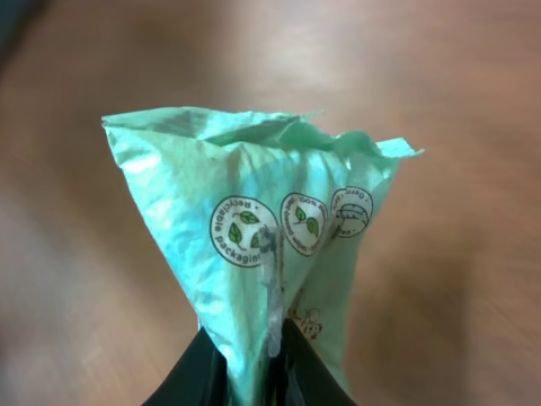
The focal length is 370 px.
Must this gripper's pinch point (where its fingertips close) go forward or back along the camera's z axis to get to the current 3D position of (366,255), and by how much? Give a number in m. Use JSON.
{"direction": "forward", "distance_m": 0.069}

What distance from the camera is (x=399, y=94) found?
0.551ft

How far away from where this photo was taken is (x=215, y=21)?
0.215 metres

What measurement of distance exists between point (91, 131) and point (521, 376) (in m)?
0.265

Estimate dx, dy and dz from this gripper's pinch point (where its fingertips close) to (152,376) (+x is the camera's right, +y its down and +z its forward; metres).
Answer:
(-0.060, 0.061, 0.104)

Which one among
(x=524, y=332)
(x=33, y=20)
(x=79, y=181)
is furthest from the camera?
(x=33, y=20)

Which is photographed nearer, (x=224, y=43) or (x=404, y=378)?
(x=404, y=378)

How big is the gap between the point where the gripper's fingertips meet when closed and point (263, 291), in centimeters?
3.0

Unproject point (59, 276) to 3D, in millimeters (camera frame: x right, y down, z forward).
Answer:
(-143, 50, 238)

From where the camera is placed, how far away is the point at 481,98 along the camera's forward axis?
0.508 ft

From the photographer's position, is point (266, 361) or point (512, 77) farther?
point (512, 77)

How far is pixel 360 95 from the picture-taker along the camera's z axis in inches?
6.89

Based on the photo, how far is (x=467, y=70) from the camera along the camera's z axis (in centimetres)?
15.8

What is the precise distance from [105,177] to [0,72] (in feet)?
0.561

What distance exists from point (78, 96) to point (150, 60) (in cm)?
6.7

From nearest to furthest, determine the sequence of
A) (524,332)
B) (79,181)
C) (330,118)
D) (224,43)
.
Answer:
(524,332) < (330,118) < (224,43) < (79,181)

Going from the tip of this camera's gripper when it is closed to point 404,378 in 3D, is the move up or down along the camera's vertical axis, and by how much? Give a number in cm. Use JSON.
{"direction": "down", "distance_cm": 3.7}

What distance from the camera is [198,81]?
214 millimetres

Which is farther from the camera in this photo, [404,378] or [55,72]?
[55,72]

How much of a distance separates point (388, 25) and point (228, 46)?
8.7cm

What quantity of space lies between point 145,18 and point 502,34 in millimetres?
204

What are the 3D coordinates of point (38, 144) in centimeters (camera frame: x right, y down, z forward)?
(-17.5, -4.4, 26.6)

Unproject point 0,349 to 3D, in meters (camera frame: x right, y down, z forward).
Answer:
(-0.196, 0.106, 0.253)

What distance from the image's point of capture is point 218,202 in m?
0.069

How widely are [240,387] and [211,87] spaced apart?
175mm

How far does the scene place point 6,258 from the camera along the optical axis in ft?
0.865

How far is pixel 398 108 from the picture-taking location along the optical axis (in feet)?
0.549
